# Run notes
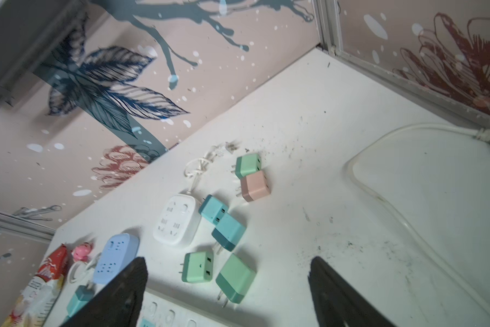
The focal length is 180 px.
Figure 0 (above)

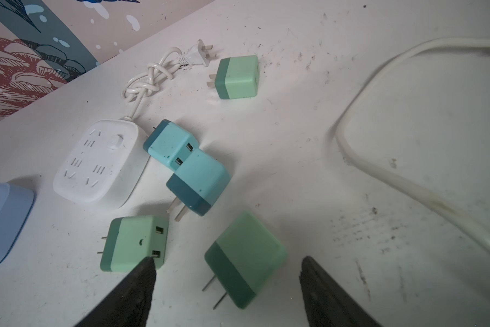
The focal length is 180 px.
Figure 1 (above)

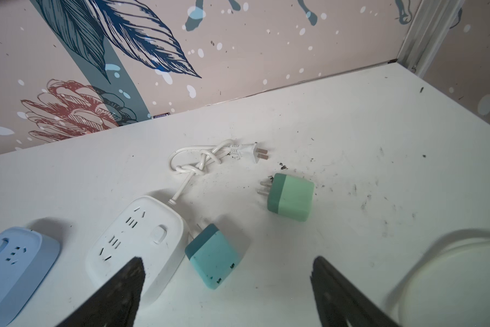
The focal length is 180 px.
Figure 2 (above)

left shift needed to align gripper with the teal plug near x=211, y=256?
Yes.
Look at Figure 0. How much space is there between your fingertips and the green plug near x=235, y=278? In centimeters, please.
19.3cm.
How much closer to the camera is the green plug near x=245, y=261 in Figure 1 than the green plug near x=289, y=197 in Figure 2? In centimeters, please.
8.2cm.
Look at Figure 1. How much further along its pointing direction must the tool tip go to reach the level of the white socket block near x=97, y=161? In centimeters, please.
12.0cm.
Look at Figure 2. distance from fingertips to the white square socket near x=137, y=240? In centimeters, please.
15.6cm.
